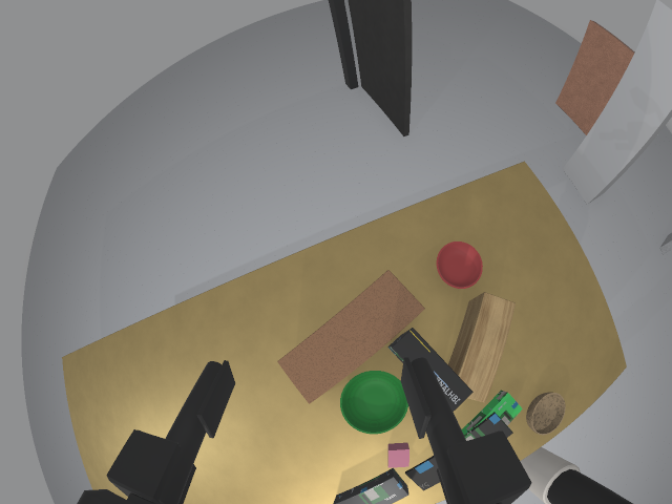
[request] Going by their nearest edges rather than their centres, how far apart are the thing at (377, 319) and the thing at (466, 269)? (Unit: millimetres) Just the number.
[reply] 64
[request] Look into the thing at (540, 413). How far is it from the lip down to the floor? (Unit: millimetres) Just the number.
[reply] 21
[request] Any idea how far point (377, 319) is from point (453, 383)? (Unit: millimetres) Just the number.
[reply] 135
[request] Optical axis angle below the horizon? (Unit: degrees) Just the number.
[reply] 67
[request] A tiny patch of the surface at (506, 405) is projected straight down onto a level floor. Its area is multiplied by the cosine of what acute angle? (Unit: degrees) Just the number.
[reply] 1
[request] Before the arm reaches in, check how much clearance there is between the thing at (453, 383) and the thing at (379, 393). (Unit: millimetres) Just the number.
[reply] 20
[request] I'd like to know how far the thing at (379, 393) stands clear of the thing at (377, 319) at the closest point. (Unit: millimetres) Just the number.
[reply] 8
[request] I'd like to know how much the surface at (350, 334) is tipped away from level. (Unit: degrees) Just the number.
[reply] 0
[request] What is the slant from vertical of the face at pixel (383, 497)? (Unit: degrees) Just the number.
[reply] 90
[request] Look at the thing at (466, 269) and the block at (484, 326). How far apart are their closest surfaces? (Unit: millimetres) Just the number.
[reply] 19
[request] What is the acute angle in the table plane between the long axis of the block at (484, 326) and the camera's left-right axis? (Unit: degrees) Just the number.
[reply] 67
